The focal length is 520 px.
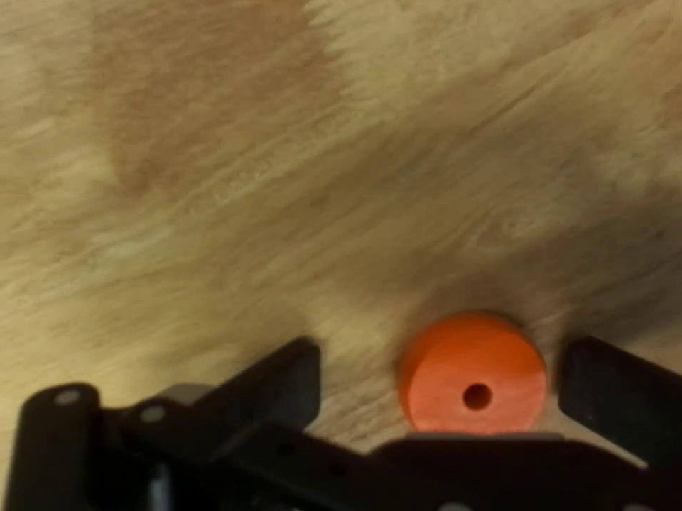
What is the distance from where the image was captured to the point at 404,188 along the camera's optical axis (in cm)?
12.5

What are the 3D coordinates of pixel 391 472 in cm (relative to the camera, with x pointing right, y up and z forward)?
(0.7, -3.2, 7.7)

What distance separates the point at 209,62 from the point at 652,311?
0.13 meters

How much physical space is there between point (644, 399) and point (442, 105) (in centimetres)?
7.5

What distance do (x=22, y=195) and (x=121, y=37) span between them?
0.141 ft

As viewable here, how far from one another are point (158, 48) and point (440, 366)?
0.10 meters

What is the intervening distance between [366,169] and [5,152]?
82 mm

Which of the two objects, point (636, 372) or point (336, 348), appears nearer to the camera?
point (636, 372)

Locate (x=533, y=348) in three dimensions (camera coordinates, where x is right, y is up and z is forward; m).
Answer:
(0.046, -0.022, 0.125)

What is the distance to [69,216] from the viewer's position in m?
0.12

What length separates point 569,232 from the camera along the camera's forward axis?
13.2 cm

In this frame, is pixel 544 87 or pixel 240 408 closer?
pixel 240 408

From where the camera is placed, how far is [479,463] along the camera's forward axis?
0.286 ft

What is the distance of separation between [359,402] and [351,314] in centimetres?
2.2

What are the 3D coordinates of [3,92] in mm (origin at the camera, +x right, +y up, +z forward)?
(-74, 36, 112)

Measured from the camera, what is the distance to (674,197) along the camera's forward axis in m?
0.13

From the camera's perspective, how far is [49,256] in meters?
0.12

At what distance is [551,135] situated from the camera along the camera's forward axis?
0.12 metres

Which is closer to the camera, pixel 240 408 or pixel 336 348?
pixel 240 408

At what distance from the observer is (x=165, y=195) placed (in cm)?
12.1

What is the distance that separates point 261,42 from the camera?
11.4 cm
